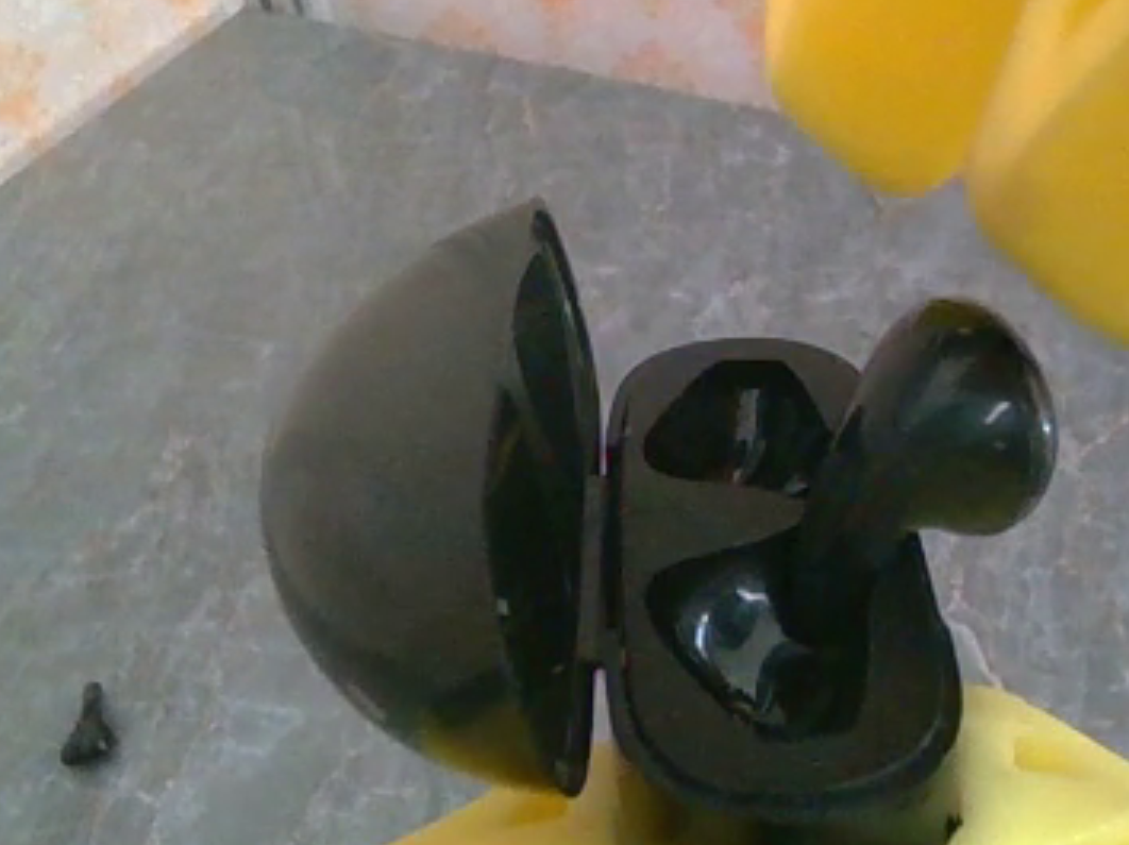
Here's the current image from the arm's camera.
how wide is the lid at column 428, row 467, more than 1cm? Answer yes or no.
Yes.

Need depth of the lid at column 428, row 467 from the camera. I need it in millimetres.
Roughly 68mm.

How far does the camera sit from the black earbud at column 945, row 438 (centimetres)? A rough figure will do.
Roughly 8cm.

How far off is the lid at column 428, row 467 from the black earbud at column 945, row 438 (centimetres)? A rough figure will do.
Roughly 3cm.

